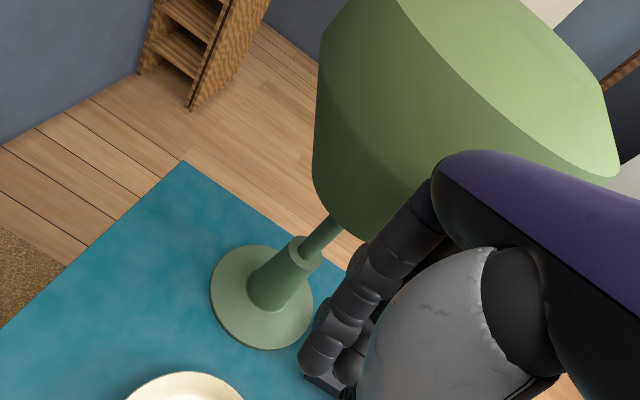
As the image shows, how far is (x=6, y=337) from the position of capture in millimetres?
498

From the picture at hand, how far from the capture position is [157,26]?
1800mm

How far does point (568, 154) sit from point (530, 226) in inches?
7.66

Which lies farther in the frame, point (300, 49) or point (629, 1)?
point (300, 49)

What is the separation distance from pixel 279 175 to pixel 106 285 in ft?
4.924

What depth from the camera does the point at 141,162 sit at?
1679 millimetres

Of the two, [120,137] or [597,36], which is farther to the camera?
[597,36]

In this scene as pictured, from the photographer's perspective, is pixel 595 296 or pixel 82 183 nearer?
pixel 595 296

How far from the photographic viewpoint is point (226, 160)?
1.936 meters

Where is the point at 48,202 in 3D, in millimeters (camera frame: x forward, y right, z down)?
(1388, -943, 9)

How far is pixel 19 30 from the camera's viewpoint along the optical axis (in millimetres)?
1164

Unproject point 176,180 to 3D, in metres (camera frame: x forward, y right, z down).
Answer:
(0.766, -0.275, -0.037)

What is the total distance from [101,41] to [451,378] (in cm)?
181.5

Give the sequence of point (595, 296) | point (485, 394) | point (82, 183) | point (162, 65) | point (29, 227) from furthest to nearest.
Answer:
point (162, 65), point (82, 183), point (29, 227), point (485, 394), point (595, 296)

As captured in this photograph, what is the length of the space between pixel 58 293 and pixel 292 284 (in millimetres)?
328

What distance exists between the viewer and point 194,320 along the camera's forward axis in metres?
0.630

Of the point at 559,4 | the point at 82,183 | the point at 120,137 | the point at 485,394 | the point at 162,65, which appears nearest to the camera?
the point at 485,394

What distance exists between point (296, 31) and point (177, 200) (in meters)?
2.472

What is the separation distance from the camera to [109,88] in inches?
71.63

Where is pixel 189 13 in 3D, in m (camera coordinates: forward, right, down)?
(1.785, -0.583, -0.833)

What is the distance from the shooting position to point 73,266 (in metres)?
0.585

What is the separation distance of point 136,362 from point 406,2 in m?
0.555

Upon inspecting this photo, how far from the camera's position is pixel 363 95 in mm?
306
